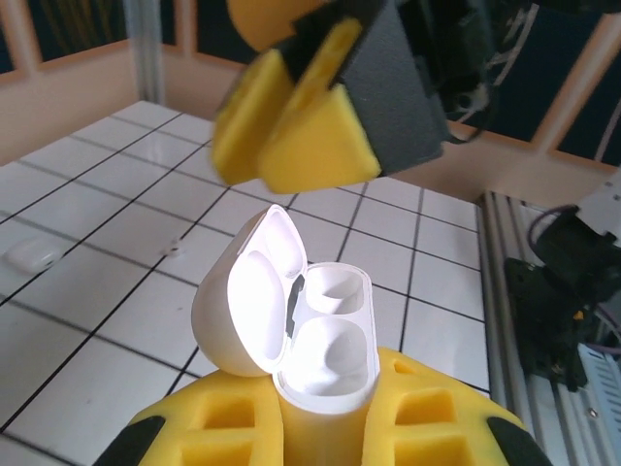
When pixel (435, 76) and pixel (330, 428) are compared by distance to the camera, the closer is pixel (330, 428).
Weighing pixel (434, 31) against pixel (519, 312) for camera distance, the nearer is pixel (434, 31).
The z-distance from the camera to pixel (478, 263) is 568 mm.
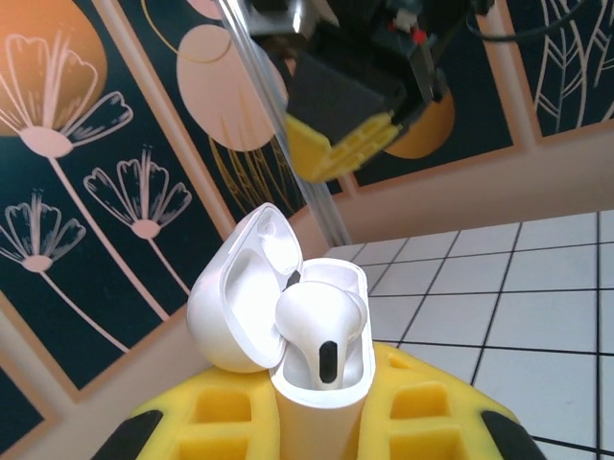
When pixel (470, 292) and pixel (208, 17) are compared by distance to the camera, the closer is pixel (470, 292).
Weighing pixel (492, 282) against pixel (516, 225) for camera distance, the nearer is pixel (492, 282).
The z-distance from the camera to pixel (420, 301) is 535 mm.
